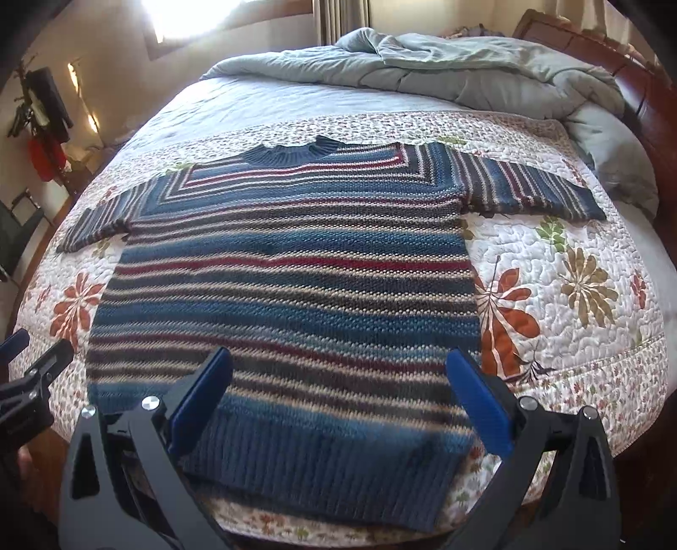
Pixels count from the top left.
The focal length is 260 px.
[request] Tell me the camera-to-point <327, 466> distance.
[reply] 0.185 m
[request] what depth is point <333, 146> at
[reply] 0.451 m
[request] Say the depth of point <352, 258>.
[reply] 0.294 m
